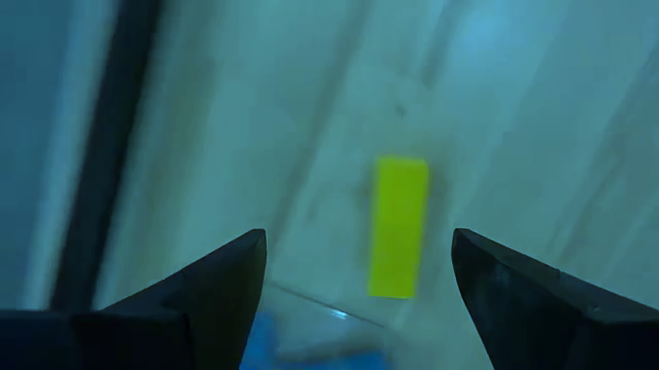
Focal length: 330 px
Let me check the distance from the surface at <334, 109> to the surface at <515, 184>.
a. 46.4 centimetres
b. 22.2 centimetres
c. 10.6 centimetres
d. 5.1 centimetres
c. 10.6 centimetres
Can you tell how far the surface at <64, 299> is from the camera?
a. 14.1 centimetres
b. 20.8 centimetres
b. 20.8 centimetres
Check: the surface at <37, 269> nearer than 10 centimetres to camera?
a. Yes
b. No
b. No
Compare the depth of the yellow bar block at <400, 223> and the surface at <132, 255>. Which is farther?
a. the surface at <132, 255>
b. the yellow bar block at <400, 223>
a. the surface at <132, 255>
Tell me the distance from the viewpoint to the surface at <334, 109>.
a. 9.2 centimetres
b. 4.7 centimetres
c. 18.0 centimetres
c. 18.0 centimetres
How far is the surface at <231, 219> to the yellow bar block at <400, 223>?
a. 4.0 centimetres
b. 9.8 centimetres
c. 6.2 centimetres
b. 9.8 centimetres
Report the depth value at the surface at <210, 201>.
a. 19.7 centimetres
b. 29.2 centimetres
a. 19.7 centimetres
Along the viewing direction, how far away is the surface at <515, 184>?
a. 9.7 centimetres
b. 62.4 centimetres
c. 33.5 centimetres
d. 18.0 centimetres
d. 18.0 centimetres
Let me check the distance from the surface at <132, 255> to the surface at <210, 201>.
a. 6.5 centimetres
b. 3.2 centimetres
a. 6.5 centimetres
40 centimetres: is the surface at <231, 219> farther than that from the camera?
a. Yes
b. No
b. No
